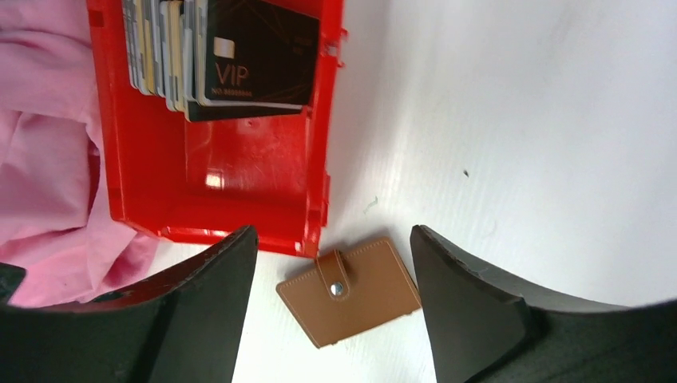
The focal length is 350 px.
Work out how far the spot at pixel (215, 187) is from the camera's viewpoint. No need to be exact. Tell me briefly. Maybe 27 centimeters.
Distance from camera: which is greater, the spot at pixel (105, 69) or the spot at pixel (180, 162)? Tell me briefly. The spot at pixel (180, 162), I'd say.
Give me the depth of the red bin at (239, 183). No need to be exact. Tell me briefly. Depth: 27 centimeters.
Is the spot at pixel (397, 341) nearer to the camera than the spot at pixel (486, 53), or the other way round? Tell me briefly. The spot at pixel (486, 53), I think.
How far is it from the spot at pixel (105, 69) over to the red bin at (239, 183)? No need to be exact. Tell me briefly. ~12 centimeters
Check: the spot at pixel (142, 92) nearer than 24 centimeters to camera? yep
